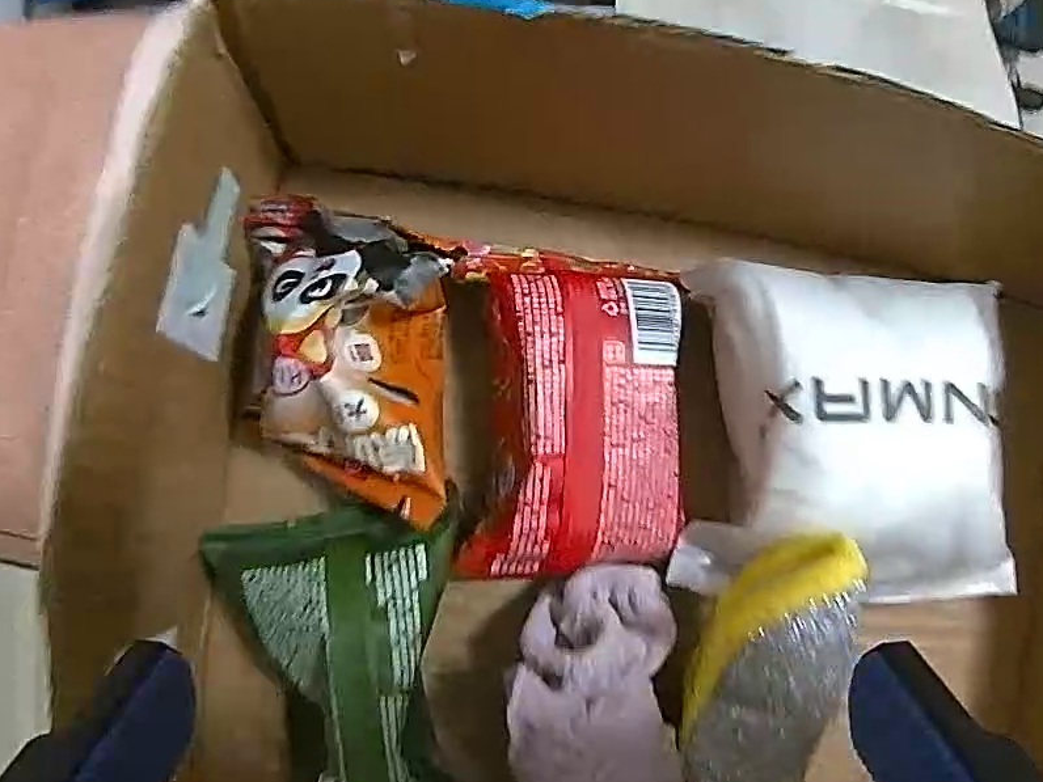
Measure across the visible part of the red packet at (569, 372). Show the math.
Real size ≈ 9.5 cm
Edges: (569, 257), (569, 574)
Size in pixels = 574 - 257 = 317 px
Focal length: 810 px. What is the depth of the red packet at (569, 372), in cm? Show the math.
Depth = focal length * real size / size in pixels = 810 * 9.5 / 317 = 24.3 cm
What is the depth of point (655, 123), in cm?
20.6
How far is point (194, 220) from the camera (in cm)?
19.1
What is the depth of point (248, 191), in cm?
22.3
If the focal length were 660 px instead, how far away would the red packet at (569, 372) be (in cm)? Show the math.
Depth = focal length * real size / size in pixels = 660 * 9.5 / 317 = 19.8 cm
